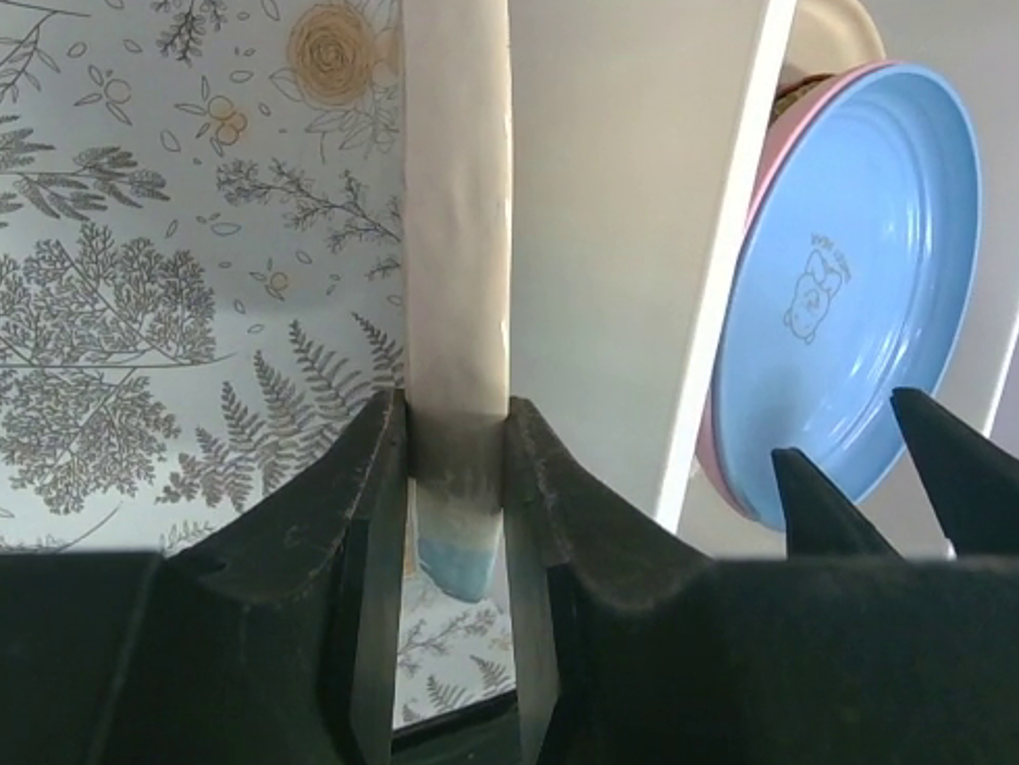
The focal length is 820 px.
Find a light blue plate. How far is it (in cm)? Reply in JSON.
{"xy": [859, 254], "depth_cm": 36.9}
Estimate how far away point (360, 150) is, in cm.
34.1
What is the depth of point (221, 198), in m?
0.31
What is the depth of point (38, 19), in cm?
25.7
